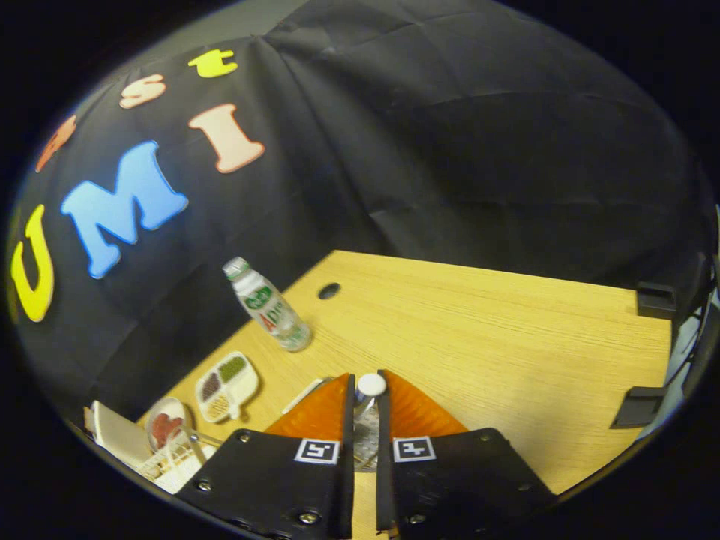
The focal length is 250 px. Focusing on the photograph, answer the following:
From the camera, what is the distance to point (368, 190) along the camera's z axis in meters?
0.787

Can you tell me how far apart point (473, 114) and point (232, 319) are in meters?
0.888

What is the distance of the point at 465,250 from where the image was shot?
71.1 cm

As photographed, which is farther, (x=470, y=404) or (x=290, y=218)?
(x=290, y=218)

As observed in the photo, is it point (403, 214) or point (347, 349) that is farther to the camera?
point (403, 214)

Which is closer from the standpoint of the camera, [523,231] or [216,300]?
[523,231]

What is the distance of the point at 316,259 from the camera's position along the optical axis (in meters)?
0.822

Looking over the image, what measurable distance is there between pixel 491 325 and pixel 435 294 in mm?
119

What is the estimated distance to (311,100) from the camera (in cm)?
64.4

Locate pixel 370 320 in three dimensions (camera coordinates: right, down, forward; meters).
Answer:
(0.017, 0.093, 0.385)

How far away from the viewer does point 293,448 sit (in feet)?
0.193

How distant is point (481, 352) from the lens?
0.247 metres

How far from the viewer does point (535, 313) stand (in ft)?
0.829

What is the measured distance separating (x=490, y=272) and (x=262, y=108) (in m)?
0.913

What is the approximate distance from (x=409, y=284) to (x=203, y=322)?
0.565 m

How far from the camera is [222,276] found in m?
0.622

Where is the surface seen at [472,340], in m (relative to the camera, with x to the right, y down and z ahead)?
(0.139, 0.100, 0.269)

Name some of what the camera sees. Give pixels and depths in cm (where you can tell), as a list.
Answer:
- sectioned plate (226, 387): 33.3 cm
- clear plastic bottle (267, 308)
- white plate (118, 436)
- white dish rack (174, 462)
- wooden table (485, 352): 24.4 cm
